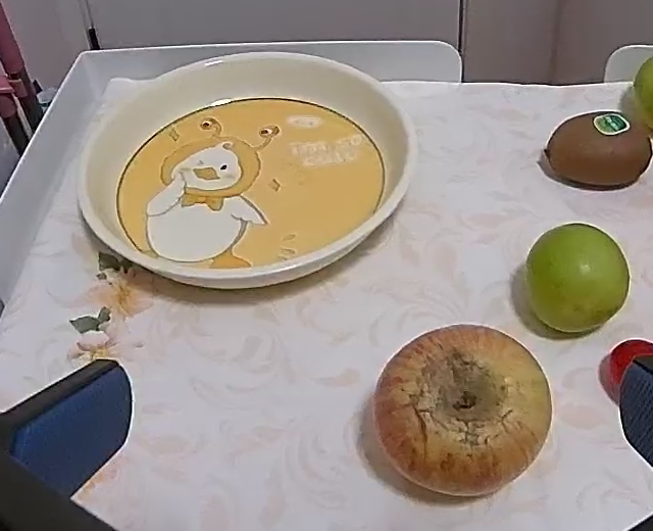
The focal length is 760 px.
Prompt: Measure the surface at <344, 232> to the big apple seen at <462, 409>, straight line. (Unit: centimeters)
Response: 16.3 cm

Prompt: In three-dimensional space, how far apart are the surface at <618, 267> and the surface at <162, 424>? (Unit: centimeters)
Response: 23.4 cm

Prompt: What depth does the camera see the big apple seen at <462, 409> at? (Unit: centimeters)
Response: 29.2 cm

